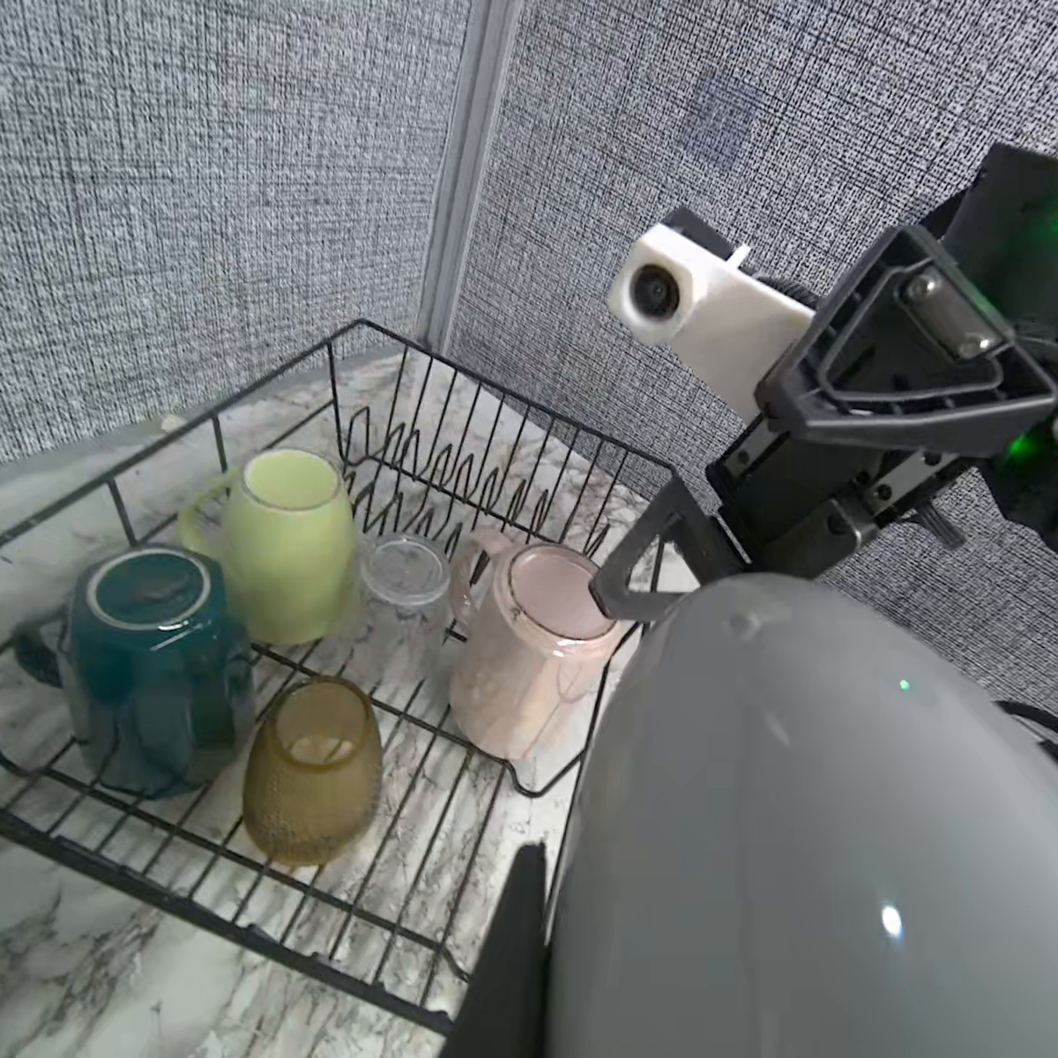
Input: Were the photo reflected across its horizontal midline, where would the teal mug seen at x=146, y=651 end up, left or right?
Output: Left
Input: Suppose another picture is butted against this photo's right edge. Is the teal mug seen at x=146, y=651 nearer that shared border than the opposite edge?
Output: No
